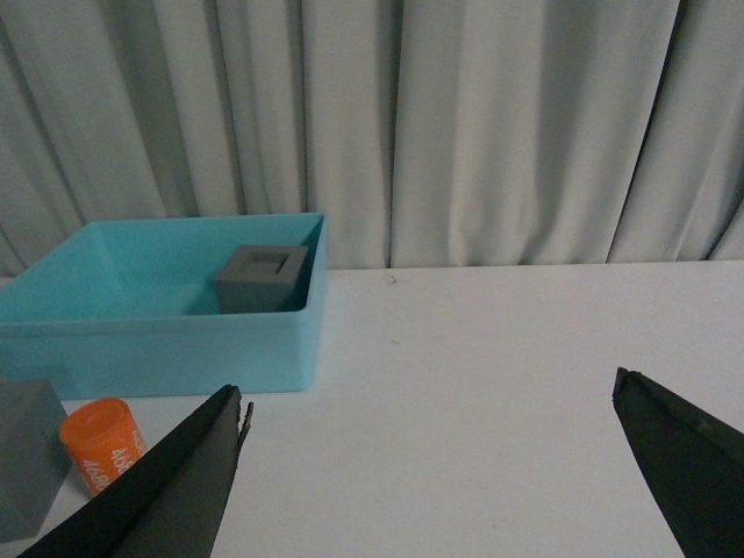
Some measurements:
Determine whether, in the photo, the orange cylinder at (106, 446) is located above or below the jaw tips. Below
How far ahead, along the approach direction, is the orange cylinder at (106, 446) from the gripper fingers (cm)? Approx. 15.1 cm
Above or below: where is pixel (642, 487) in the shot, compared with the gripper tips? Below
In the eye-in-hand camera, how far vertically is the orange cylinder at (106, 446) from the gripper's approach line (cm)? Down by 19.7 cm
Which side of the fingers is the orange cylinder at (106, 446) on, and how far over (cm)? Left by 20.0 cm
